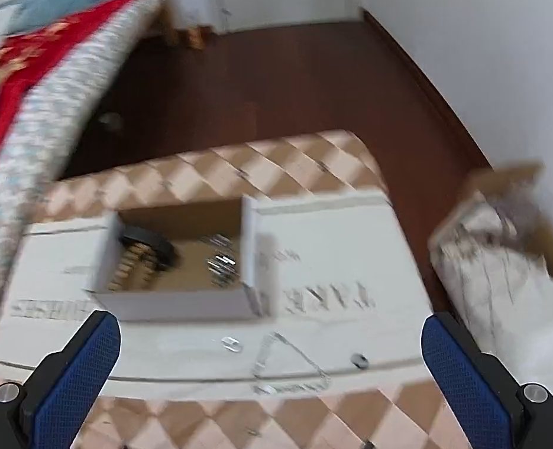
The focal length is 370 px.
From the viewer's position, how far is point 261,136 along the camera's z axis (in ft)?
4.34

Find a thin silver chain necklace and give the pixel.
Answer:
[291, 364]

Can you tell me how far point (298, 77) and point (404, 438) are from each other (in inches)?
61.52

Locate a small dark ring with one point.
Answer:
[359, 360]

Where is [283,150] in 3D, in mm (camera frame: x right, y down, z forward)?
(10, -117, 570)

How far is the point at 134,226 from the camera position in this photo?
44.6 cm

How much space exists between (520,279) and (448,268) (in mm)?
169

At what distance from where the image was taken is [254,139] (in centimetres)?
131.5

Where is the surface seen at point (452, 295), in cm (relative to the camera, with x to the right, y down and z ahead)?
(36.4, 14.9, 68.7)

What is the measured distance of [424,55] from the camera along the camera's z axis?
1.34 meters

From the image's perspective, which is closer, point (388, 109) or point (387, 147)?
point (387, 147)

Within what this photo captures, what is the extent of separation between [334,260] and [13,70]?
1326 mm

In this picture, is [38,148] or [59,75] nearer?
[38,148]

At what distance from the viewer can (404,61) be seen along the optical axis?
1.55 m

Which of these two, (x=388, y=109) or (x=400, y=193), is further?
(x=388, y=109)

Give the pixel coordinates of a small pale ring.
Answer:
[230,344]

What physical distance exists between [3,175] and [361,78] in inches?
57.25

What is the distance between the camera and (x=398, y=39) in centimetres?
158.9

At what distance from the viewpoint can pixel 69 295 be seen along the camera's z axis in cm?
43.0

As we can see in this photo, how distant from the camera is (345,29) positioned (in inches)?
76.29
